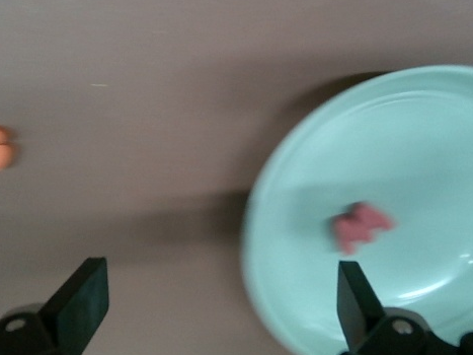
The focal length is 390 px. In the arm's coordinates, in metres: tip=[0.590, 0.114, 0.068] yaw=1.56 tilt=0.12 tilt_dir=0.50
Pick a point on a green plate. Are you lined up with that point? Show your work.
Green plate: pixel (269, 288)
Going straight down, the gripper lands at: (225, 200)
Gap right in the picture ≈ 0.026 m
Gap up in the picture ≈ -0.048 m
Picture right, in the arm's axes = (cos(yaw), sin(yaw)) = (cos(1.56), sin(1.56)) = (0.011, 1.000)
Picture up, in the arm's axes = (-sin(yaw), cos(yaw)) = (-1.000, 0.011)
Move = gap right × picture right + gap up × picture up = 0.026 × (0.011, 1.000) + (-0.048) × (-1.000, 0.011) = (0.048, 0.025) m
New position = tip + move = (0.590, 0.114) + (0.048, 0.025) = (0.638, 0.139) m
Distance to move = √(0.048² + 0.025²) = 0.054 m
Lined up (within 0.02 m)? 0.054 ≥ 0.02, so no
